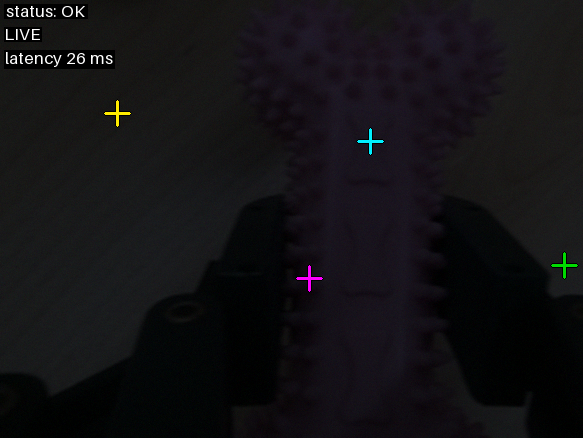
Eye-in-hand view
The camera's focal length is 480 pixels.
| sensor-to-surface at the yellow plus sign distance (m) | 0.16 |
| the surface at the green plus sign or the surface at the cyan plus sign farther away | surface at the green plus sign |
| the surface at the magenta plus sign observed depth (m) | 0.08 |
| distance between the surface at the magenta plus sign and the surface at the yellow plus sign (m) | 0.11 |
